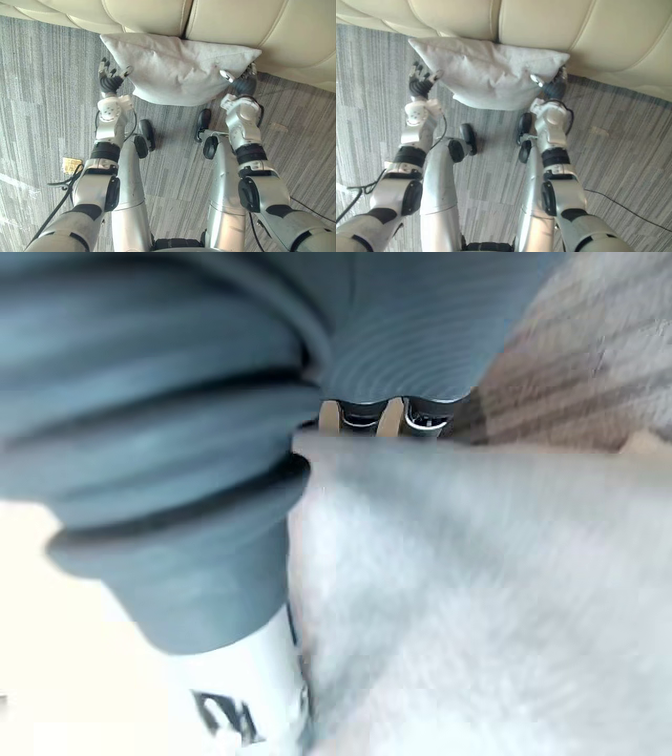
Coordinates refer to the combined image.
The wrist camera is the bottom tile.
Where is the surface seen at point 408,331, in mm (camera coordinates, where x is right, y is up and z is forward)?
(24, 56, 95)

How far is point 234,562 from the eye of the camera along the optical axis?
0.258 ft

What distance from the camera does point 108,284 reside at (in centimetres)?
4.0

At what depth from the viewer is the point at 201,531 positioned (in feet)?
0.208

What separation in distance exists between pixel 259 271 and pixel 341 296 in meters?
0.025

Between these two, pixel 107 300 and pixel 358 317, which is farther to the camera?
pixel 358 317

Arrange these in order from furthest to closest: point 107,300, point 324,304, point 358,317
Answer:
point 358,317 → point 324,304 → point 107,300

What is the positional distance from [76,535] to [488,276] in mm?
139

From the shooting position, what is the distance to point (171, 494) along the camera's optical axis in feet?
0.186

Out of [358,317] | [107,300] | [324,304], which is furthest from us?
[358,317]

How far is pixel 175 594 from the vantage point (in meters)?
0.079

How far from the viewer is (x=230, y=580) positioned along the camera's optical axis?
0.081m

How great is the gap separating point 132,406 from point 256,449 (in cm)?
2.0

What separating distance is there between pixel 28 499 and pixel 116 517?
2.8 centimetres

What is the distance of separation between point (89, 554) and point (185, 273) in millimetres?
75

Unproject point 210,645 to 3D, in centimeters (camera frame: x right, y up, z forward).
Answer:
(-3.3, -3.6, 8.9)

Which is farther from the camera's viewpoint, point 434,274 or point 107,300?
point 434,274

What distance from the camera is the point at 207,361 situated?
0.158 ft

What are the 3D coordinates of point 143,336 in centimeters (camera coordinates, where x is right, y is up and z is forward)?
(-2.6, 2.5, 4.4)

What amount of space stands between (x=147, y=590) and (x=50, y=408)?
4.4 centimetres

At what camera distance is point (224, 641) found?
0.296 ft

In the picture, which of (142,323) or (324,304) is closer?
(142,323)

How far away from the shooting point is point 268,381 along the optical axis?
0.054 m
